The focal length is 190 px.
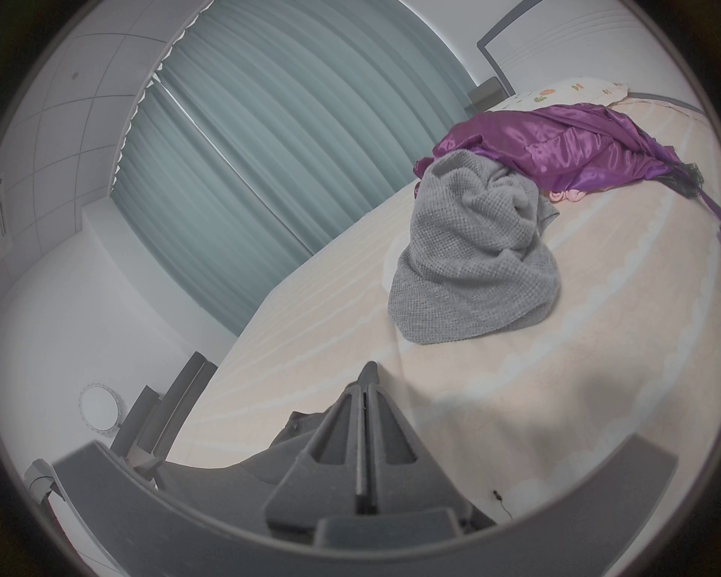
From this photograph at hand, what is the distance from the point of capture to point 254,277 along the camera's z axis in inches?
69.85

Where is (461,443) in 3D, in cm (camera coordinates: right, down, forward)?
(6.6, 10.0, 9.6)

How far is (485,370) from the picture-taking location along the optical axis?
121 mm

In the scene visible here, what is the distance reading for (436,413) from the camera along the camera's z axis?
123 millimetres

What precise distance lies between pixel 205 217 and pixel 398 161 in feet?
5.667

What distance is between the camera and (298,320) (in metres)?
0.452

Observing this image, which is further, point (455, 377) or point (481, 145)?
point (481, 145)

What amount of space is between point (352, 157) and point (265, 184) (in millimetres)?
691

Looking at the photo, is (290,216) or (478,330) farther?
(290,216)

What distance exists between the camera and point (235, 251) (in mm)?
1635

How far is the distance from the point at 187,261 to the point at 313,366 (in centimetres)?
239.2

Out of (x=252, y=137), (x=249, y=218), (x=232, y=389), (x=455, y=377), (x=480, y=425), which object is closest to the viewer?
(x=480, y=425)

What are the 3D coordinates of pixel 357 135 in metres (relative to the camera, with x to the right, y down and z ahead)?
(-0.014, -1.021, 1.091)

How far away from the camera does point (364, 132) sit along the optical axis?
3.538 feet

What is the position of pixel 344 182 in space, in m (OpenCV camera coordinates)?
(-0.105, -0.747, 1.263)

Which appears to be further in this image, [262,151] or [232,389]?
[262,151]

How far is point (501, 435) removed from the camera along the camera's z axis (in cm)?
8.3

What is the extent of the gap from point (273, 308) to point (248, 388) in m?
0.462

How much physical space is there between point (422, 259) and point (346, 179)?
132.9 centimetres

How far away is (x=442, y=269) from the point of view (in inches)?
5.68

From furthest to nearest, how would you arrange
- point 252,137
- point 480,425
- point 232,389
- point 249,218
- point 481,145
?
point 249,218, point 252,137, point 232,389, point 481,145, point 480,425

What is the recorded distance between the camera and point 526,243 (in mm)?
118

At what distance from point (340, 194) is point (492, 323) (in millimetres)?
1395
